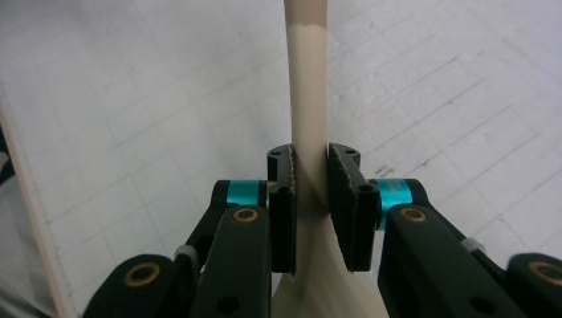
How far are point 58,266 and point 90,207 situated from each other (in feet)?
0.099

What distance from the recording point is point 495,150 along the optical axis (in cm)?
14.7

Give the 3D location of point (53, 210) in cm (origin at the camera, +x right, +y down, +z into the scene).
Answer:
(-11.8, 2.7, 14.8)

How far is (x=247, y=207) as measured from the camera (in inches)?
2.80

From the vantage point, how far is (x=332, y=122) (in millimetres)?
157

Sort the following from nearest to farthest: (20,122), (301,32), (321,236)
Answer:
1. (301,32)
2. (321,236)
3. (20,122)

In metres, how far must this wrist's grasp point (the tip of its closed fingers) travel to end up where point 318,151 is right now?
0.015

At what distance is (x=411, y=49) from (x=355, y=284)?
140 mm

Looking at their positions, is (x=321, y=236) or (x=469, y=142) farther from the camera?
(x=469, y=142)

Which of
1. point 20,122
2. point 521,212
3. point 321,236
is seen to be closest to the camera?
point 321,236

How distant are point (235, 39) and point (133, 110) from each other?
7.5 centimetres

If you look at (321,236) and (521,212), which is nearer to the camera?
(321,236)

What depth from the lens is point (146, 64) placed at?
178mm

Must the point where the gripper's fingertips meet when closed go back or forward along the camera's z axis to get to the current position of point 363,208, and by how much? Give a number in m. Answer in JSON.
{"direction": "back", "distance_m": 0.038}

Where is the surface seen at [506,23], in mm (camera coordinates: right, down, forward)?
(138, -83, 175)

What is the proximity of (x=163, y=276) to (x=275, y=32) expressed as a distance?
0.540ft

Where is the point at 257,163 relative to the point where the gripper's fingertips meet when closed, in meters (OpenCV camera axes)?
(-0.021, -0.004, 0.038)

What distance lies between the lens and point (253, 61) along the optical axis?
17.4 centimetres

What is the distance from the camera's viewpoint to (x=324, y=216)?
0.107 metres

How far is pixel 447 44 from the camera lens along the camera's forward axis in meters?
0.171

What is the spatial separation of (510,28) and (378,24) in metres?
0.079

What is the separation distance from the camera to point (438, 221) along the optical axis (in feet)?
0.207

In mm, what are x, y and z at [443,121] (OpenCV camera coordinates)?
(87, -20, 154)

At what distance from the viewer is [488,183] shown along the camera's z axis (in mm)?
141

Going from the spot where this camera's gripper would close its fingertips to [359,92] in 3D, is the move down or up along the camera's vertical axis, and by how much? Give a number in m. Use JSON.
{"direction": "up", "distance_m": 0.044}

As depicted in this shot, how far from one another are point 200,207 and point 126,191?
41 mm

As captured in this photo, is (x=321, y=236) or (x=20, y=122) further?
(x=20, y=122)
